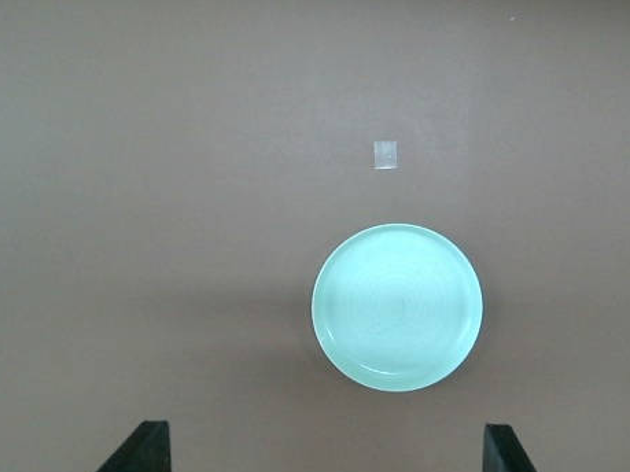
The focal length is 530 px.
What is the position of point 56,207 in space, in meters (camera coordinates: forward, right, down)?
(0.613, -0.284, -0.031)

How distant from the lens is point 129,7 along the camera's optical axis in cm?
58.8

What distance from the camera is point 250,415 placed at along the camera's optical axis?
24.00 inches

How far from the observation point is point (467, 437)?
1.928 feet

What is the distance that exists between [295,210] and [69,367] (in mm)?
313

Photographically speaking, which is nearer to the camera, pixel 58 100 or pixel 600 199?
pixel 600 199

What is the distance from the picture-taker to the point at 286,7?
1.876 feet

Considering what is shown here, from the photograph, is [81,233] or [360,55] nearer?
[360,55]

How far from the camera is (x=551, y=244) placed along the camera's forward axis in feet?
1.848

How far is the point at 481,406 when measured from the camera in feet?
1.915

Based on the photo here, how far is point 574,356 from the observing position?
0.570 m

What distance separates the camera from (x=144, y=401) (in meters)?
0.620

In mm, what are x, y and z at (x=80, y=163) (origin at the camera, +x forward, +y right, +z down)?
(606, -256, -79)

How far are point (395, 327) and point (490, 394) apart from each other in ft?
0.434

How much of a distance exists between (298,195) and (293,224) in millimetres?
32

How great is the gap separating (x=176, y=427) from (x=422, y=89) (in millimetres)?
467

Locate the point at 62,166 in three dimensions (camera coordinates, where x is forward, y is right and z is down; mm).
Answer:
(608, -276, -76)

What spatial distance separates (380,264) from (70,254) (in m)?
0.345

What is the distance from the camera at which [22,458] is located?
638 mm

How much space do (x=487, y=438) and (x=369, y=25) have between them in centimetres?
50.9
